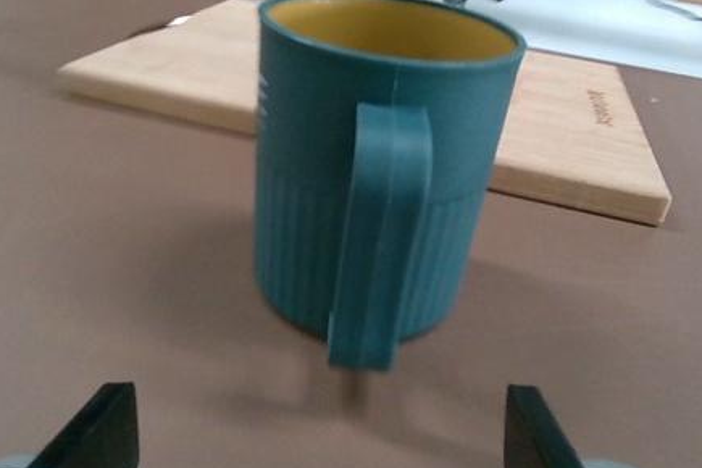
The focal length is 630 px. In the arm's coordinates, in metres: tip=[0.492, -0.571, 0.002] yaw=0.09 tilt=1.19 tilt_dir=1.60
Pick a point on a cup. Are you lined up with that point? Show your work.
Cup: at (380, 154)
Where the gripper would land, going straight down: (318, 440)
Offset right in the picture ≈ 0.006 m
Offset up in the picture ≈ 0.015 m
Picture right, in the arm's axes = (cos(yaw), sin(yaw)) = (cos(0.09), sin(0.09)) = (0.996, 0.090)
Picture up, in the arm's axes = (-sin(yaw), cos(yaw)) = (-0.090, 0.996)
Move = offset right * picture right + offset up * picture up = 0.006 * (0.996, 0.090) + 0.015 * (-0.090, 0.996) = (0.005, 0.015) m
New position = tip + move = (0.492, -0.571) + (0.005, 0.015) = (0.497, -0.556) m
Length of the move = sqrt(0.005^2 + 0.015^2) = 0.016 m
Lined up (within 0.02 m)? 0.016 < 0.02, so yes
